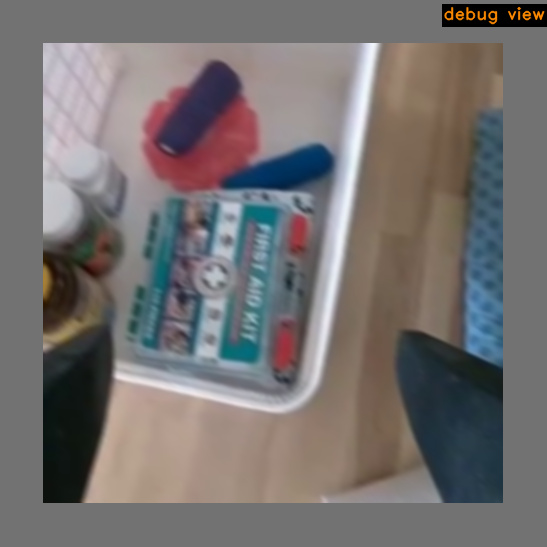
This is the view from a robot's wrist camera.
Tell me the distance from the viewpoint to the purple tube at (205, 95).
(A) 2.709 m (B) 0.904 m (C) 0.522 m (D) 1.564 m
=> C
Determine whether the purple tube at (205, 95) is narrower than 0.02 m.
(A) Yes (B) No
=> B
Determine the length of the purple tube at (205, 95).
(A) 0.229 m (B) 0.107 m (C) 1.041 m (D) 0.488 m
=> B
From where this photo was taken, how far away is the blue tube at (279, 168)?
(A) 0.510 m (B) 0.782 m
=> A
